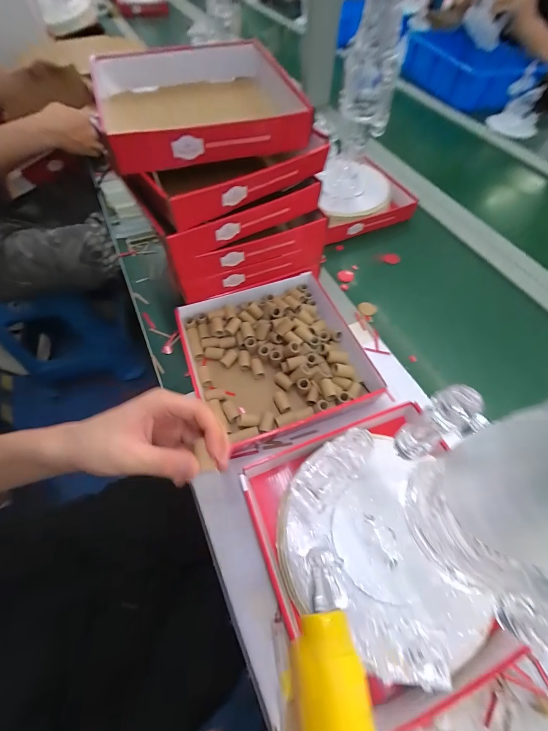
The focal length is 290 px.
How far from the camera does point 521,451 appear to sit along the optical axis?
146 millimetres

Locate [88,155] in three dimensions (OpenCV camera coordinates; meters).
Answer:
(-0.451, -0.510, 0.717)

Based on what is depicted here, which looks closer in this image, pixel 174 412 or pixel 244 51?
pixel 174 412

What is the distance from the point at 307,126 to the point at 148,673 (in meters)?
0.646

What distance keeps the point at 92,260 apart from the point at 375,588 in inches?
30.03

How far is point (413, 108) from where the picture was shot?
736 mm

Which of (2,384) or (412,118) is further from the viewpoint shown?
(2,384)

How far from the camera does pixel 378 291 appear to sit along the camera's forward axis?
2.246 feet

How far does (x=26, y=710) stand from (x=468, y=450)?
1.506 ft

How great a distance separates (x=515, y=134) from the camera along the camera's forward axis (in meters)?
0.786

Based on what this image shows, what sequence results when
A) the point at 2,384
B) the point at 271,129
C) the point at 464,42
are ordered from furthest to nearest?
the point at 2,384, the point at 464,42, the point at 271,129

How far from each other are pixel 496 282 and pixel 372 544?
584 millimetres

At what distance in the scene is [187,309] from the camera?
1.494 ft

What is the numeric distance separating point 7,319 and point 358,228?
1070 mm

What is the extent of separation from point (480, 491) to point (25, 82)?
1.320m

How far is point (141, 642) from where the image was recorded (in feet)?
1.100

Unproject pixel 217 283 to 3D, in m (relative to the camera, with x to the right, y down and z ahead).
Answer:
(-0.086, -0.123, 0.444)

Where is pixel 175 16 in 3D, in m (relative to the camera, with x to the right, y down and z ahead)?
(-0.452, -1.593, 1.345)

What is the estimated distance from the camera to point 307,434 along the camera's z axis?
0.395 metres

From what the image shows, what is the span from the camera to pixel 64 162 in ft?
2.437

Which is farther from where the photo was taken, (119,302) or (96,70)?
(119,302)

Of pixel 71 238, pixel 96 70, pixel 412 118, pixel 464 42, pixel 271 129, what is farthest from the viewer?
pixel 464 42

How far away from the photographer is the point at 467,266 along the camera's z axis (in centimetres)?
60.1
